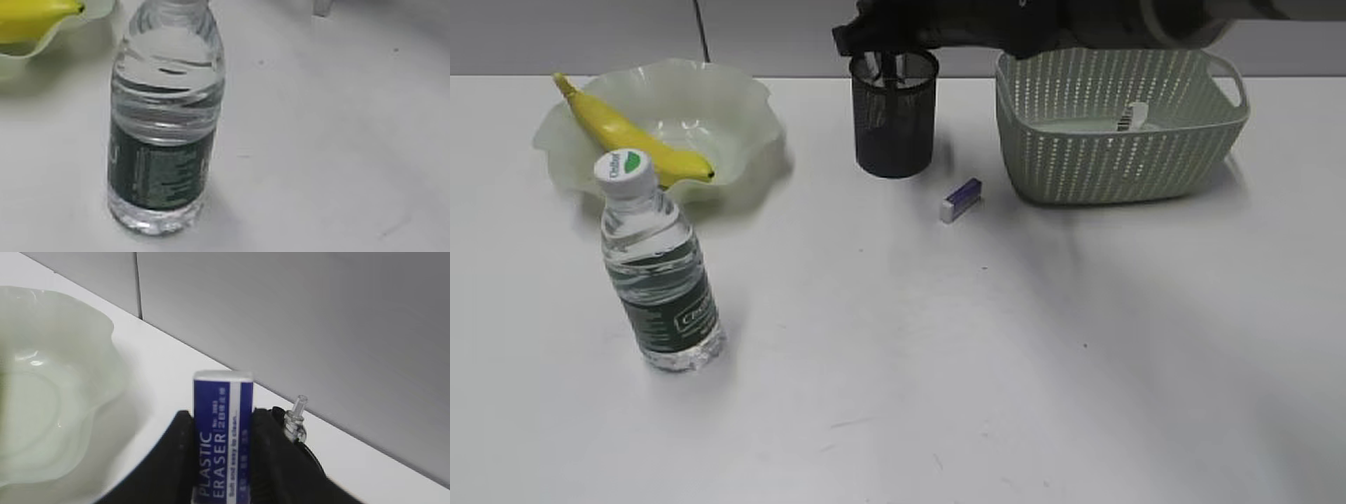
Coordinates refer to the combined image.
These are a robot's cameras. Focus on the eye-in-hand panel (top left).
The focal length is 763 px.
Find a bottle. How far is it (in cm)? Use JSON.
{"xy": [162, 103], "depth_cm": 37.8}
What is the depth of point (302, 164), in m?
0.497
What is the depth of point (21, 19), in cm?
52.8
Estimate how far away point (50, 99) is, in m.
0.533
